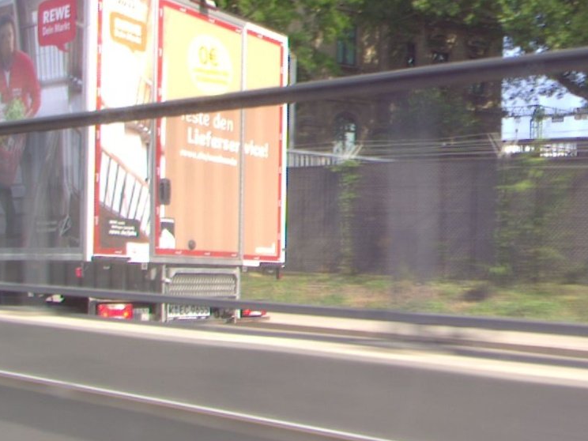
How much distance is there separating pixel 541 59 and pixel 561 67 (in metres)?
0.07

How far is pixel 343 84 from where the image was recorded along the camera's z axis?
2.99 meters

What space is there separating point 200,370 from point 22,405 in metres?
1.31

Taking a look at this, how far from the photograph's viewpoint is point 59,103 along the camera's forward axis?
22.0 ft

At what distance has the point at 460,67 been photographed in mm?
2620

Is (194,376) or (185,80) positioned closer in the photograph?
(194,376)

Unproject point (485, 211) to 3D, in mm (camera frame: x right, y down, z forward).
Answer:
(3013, -149, 11884)

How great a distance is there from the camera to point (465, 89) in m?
2.73

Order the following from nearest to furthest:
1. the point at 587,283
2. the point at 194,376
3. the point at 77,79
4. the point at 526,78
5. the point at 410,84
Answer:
the point at 526,78 → the point at 410,84 → the point at 194,376 → the point at 77,79 → the point at 587,283

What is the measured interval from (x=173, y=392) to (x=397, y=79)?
5.14 feet

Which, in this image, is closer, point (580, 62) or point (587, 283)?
point (580, 62)

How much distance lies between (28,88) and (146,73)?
1204mm

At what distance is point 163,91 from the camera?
644 cm

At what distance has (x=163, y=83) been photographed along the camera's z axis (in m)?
6.44

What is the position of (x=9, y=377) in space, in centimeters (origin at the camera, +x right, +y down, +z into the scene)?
(-139, 77, 423)

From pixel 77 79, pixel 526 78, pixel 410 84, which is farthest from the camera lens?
pixel 77 79

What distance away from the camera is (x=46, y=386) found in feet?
13.0

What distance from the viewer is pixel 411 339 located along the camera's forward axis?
2852mm

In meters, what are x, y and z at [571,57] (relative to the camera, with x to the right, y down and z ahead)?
(0.90, -0.51, 2.43)

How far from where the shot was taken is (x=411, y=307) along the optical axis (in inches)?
112

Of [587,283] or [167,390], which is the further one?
[587,283]

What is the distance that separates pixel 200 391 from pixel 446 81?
5.07 ft

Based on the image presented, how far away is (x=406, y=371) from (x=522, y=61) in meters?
1.06
